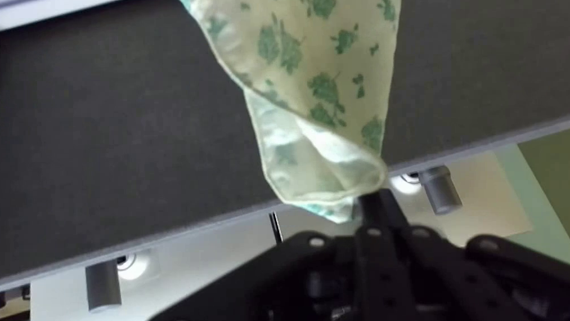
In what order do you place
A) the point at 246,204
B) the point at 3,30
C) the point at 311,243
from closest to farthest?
the point at 311,243 → the point at 246,204 → the point at 3,30

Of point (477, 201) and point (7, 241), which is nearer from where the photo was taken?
point (7, 241)

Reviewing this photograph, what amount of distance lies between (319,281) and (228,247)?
745mm

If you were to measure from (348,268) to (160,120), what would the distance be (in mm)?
537

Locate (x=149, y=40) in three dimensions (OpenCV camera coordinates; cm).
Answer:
(-21.6, -19.2, 67.3)

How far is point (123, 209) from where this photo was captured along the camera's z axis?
22.11 inches

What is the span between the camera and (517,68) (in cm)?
57.3

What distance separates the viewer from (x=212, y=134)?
23.30 inches

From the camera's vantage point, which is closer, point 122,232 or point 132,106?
point 122,232

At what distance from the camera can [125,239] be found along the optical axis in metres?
0.546

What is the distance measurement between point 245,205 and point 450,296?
18.21 inches

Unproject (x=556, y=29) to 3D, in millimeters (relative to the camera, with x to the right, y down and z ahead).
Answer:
(395, -191, 591)

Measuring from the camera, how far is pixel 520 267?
10.8cm

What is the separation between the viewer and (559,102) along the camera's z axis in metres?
0.545

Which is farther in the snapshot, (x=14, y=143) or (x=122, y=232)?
(x=14, y=143)

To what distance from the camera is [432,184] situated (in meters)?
0.811

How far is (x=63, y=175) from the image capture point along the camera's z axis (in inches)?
23.29

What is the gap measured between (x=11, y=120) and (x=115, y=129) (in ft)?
0.549

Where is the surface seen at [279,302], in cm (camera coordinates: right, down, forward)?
(-0.1, 3.6, 10.5)

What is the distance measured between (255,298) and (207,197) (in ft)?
1.542

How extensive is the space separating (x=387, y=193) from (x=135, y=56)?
23.65 inches

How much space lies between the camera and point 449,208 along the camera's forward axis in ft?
2.602

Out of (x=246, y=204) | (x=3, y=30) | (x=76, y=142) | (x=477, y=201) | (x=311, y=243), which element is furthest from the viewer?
(x=477, y=201)
